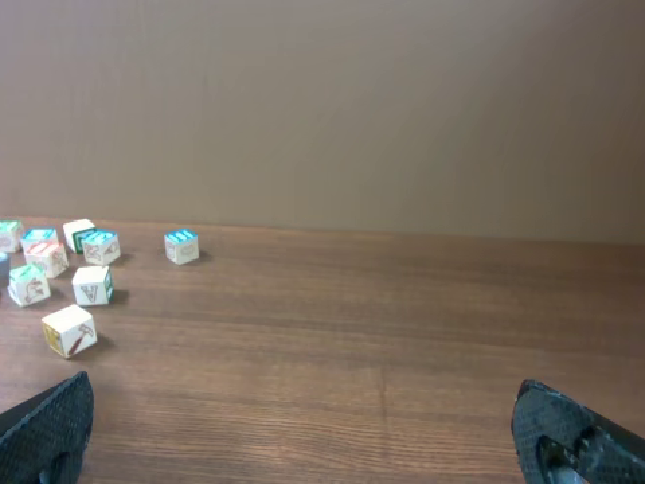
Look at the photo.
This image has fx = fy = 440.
Need depth of the point at (14, 178) from the camera.
[a] 122.4 cm [b] 60.4 cm
[b]
Estimate depth: the point at (105, 434).
[a] 80.2 cm [b] 131.6 cm [c] 29.8 cm [d] 48.9 cm
[c]
The point at (113, 238) closer than the point at (458, 460)?
[a] Yes [b] No
[b]
